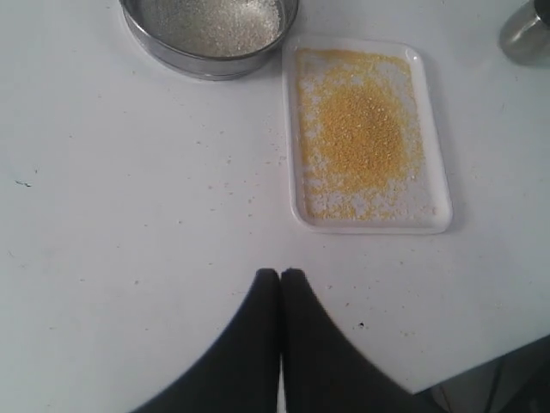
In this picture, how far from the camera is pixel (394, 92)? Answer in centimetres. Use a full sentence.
Along the camera's viewing axis, pixel (394, 92) is 55.0 centimeters out.
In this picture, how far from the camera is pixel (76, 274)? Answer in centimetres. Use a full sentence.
Along the camera's viewing axis, pixel (76, 274) is 39.6 centimeters out.
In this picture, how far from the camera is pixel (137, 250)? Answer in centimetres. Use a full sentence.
Along the camera's viewing axis, pixel (137, 250) is 41.5 centimeters out.
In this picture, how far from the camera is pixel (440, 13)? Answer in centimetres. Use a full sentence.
Along the camera's viewing axis, pixel (440, 13) is 63.3 centimeters out.
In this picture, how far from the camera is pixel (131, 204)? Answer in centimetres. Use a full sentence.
Along the camera's viewing axis, pixel (131, 204) is 43.0 centimeters out.
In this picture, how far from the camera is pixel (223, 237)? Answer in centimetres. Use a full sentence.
Along the camera's viewing axis, pixel (223, 237) is 43.9 centimeters out.
